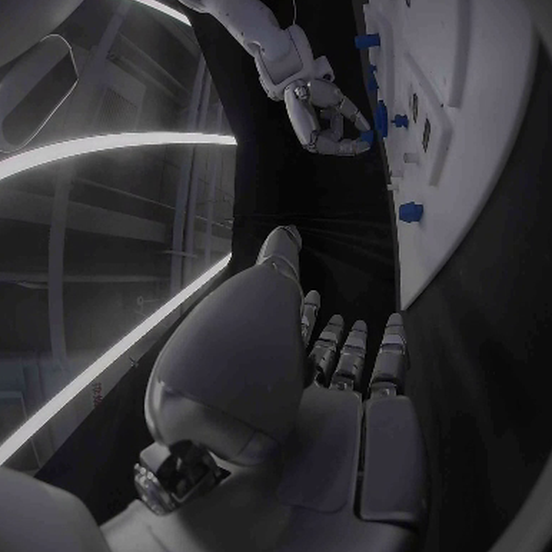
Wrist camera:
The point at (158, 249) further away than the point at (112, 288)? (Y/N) Y
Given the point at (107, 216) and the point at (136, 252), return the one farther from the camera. The point at (136, 252)
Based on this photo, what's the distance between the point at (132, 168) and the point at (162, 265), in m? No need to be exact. 1.0 meters
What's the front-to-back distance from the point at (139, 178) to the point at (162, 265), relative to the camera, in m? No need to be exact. 0.4 meters
